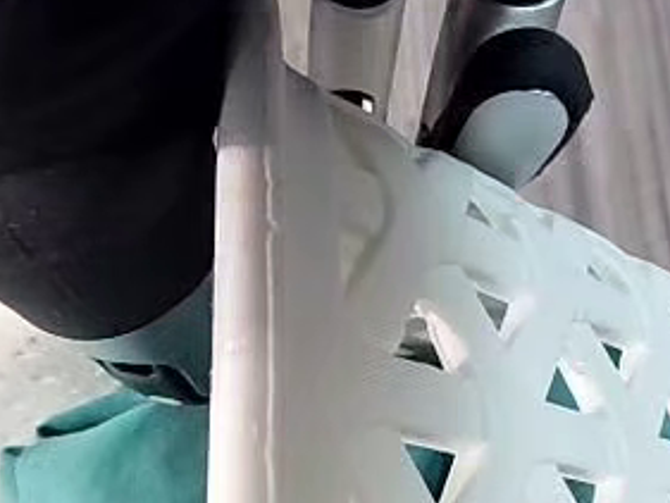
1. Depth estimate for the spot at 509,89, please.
around 10.1 centimetres
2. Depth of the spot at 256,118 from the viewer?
around 6.5 centimetres
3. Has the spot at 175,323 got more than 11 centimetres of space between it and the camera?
no
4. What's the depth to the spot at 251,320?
around 5.8 centimetres
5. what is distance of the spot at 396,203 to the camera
around 7.9 centimetres
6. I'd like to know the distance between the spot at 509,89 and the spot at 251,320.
around 5.9 centimetres
